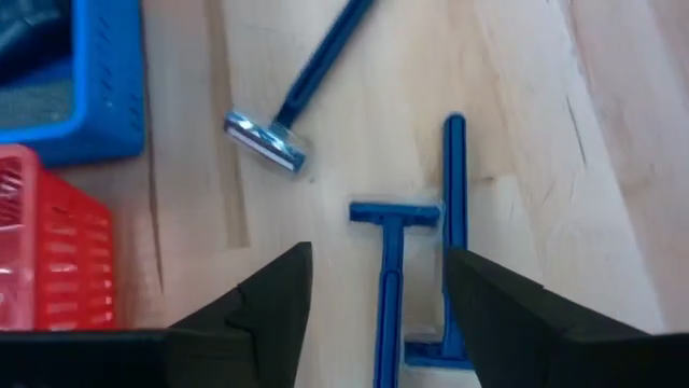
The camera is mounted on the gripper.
the blue basket near 108,86 along-axis offset from the gripper tips = 0.05 m.
pre-approach TCP alignment for the blue basket near 108,86 = 0.11 m to the left and 0.05 m up.
